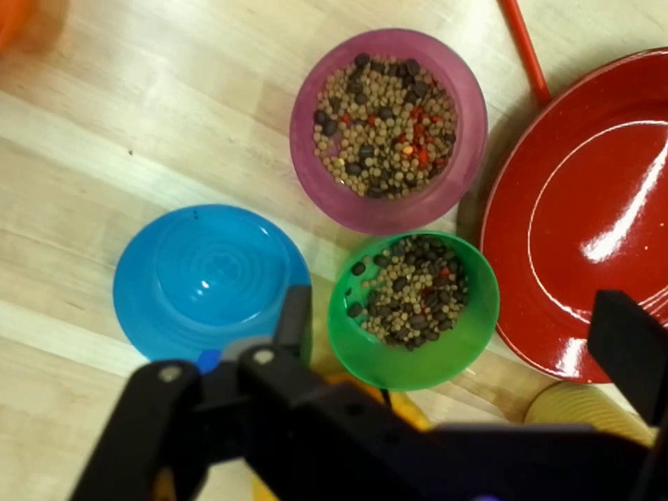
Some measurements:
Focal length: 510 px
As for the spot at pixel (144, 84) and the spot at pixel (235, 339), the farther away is the spot at pixel (235, 339).
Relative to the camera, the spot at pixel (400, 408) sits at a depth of 0.350 m.
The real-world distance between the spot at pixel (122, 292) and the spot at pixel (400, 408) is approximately 0.196 m.
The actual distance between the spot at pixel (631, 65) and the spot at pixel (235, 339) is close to 0.325 m.
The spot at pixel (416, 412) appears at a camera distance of 0.360 m.
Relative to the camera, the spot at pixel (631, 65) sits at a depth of 0.322 m.
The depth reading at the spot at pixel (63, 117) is 0.319 m.
